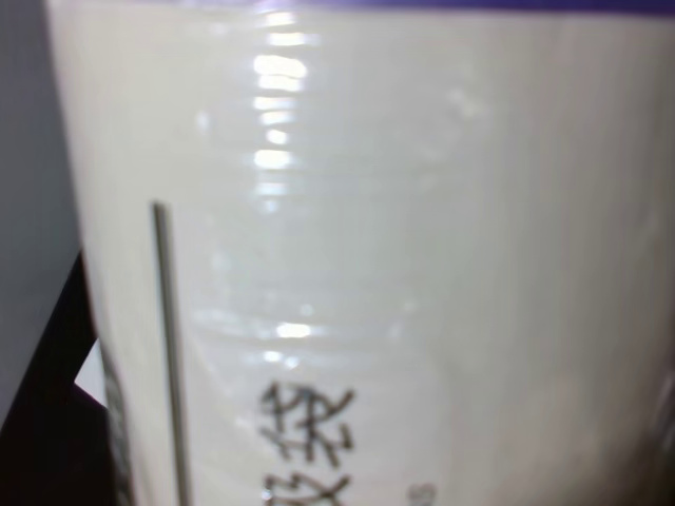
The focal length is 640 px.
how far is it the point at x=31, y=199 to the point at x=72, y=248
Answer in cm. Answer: 4.8 centimeters
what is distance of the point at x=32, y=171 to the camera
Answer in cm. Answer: 50.1 centimeters
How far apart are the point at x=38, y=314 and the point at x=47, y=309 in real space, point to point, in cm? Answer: 0.8 centimeters
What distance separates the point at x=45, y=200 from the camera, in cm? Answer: 50.8 centimeters
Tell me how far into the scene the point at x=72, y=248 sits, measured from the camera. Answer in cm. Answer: 52.0 centimeters
